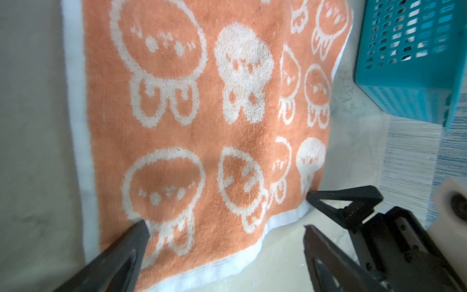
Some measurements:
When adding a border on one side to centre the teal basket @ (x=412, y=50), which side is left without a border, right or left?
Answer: left
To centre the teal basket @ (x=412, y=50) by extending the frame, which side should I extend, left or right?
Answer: right
